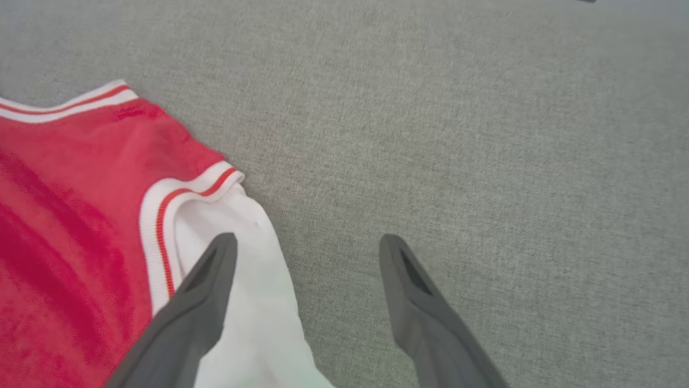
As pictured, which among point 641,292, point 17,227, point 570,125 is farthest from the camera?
point 570,125

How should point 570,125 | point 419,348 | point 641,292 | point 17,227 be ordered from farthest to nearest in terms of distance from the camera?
1. point 570,125
2. point 641,292
3. point 17,227
4. point 419,348

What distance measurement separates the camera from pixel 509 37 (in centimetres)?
24.7

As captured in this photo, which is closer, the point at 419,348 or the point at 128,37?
the point at 419,348

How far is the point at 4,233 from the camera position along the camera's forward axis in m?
0.160

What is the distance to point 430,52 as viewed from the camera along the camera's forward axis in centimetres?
23.6

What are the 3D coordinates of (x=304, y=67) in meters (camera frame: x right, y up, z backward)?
(-0.025, 0.079, -0.224)

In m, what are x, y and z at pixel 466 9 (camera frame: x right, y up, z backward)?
(0.084, 0.127, -0.257)

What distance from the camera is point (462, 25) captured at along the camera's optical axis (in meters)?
0.249

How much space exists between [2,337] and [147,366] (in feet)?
0.469

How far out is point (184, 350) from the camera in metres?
0.071

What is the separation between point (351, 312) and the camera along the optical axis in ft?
0.577

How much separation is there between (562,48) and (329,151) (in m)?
0.170

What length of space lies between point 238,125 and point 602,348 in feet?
0.696

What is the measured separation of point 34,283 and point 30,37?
0.612 ft

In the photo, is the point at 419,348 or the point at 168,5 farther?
the point at 168,5

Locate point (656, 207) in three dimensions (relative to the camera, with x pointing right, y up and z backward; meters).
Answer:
(0.164, -0.007, -0.207)

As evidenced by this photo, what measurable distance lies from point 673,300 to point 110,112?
1.024 feet

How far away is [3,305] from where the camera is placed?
0.149m

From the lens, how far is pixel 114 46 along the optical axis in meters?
0.225

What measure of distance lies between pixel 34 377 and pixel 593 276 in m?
0.259

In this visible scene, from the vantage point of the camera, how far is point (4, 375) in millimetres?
138

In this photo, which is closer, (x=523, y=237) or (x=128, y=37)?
(x=523, y=237)
